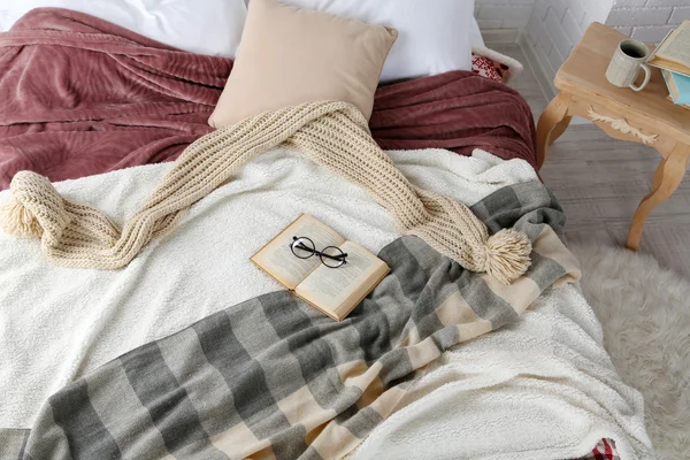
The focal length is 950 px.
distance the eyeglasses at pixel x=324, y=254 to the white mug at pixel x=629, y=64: 0.83 m
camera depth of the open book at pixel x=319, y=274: 1.88 m
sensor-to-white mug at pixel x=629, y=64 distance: 2.13 m
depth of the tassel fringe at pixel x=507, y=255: 1.87 m
